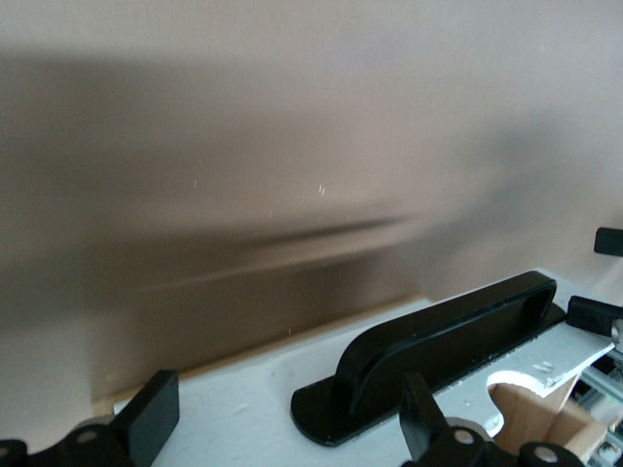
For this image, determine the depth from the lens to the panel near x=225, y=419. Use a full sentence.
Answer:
Along the camera's viewing axis, the panel near x=225, y=419 is 18.8 cm out.
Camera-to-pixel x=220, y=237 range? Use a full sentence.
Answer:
Seen from the camera, pixel x=220, y=237 lies at a depth of 27.2 cm.
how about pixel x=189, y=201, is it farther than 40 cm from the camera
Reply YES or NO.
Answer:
NO
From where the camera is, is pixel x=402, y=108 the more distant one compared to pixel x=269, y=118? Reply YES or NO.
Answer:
YES
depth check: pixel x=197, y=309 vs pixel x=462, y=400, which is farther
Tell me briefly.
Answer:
For pixel x=197, y=309 versus pixel x=462, y=400, the deeper object is pixel x=197, y=309.
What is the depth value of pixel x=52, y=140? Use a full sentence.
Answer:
The estimated depth of pixel x=52, y=140 from the camera is 19.1 cm.
